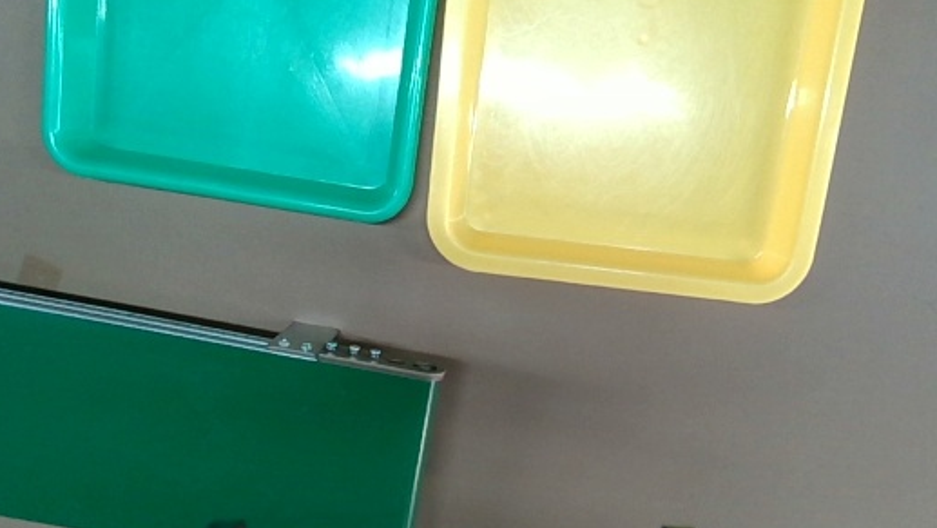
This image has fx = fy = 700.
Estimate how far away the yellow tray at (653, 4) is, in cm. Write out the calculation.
True span ≈ 26.1 cm
Edge pixels: (444, 38), (846, 78)
Span in pixels = √((846 − 444)² + (78 − 38)²) = 404 px
Distance = focal length × true span / span in pixels = 700 × 26.1 / 404 = 45.2 cm
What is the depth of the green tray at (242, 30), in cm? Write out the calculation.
True span ≈ 25.2 cm
Edge pixels: (48, 25), (431, 36)
Span in pixels = √((431 − 48)² + (36 − 25)²) = 383 px
Distance = focal length × true span / span in pixels = 700 × 25.2 / 383 = 46.1 cm
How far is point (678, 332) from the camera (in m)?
0.515
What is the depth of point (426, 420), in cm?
46.2
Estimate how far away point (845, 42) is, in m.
0.447
